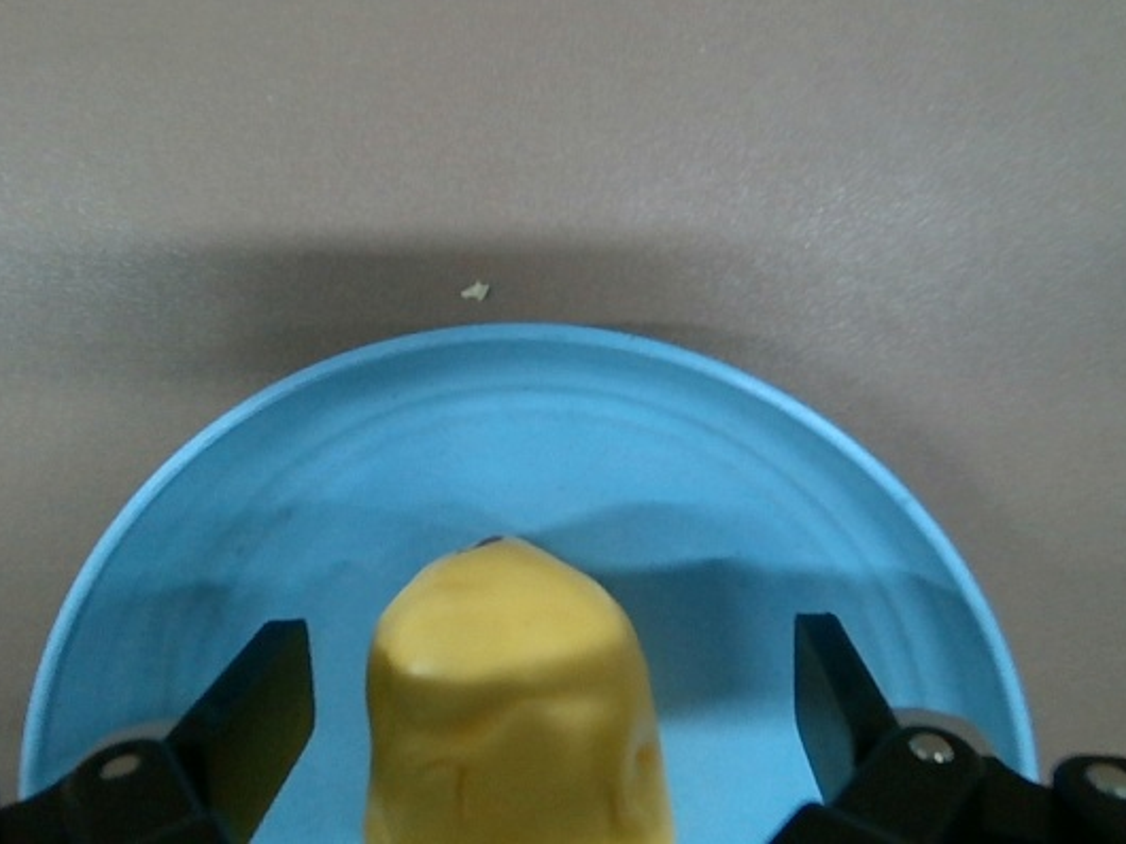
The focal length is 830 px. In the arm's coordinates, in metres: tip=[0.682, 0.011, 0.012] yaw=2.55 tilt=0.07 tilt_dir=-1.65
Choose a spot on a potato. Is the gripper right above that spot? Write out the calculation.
Potato: pixel (515, 704)
Going straight down, the gripper lands at: (554, 636)
Error right in the image ~ -0.006 m
Error up in the image ~ -0.003 m
Image right, in the arm's axes = (cos(yaw), sin(yaw)) = (cos(2.55), sin(2.55)) = (-0.830, 0.558)
Image up, in the arm's axes = (-sin(yaw), cos(yaw)) = (-0.558, -0.830)
Move = error right * image right + error up * image up = -0.006 * (-0.830, 0.558) + (-0.003) * (-0.558, -0.830) = (0.007, -0.001) m
Goal = tip + move = (0.682, 0.011) + (0.007, -0.001) = (0.689, 0.010) m
Distance to move = sqrt(0.007**2 + (-0.001)**2) = 0.007 m
Lined up (within 0.02 m)? 0.007 < 0.02, so yes
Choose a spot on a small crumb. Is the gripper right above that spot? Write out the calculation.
Small crumb: pixel (476, 288)
Going straight down, the gripper lands at: (554, 636)
Error right in the image ~ -0.018 m
Error up in the image ~ 0.070 m
Image right, in the arm's axes = (cos(yaw), sin(yaw)) = (cos(2.55), sin(2.55)) = (-0.830, 0.558)
Image up, in the arm's axes = (-sin(yaw), cos(yaw)) = (-0.558, -0.830)
Move = error right * image right + error up * image up = -0.018 * (-0.830, 0.558) + 0.070 * (-0.558, -0.830) = (-0.024, -0.068) m
Goal = tip + move = (0.682, 0.011) + (-0.024, -0.068) = (0.658, -0.057) m
Distance to move = sqrt((-0.024)**2 + (-0.068)**2) = 0.072 m
Lined up (within 0.02 m)? 0.072 >= 0.02, so no
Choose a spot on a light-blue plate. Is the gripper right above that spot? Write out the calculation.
Light-blue plate: pixel (561, 430)
Going straight down, the gripper lands at: (554, 636)
Error right in the image ~ 0.001 m
Error up in the image ~ 0.040 m
Image right, in the arm's axes = (cos(yaw), sin(yaw)) = (cos(2.55), sin(2.55)) = (-0.830, 0.558)
Image up, in the arm's axes = (-sin(yaw), cos(yaw)) = (-0.558, -0.830)
Move = error right * image right + error up * image up = 0.001 * (-0.830, 0.558) + 0.040 * (-0.558, -0.830) = (-0.023, -0.033) m
Goal = tip + move = (0.682, 0.011) + (-0.023, -0.033) = (0.659, -0.022) m
Distance to move = sqrt((-0.023)**2 + (-0.033)**2) = 0.040 m
Lined up (within 0.02 m)? 0.040 >= 0.02, so no
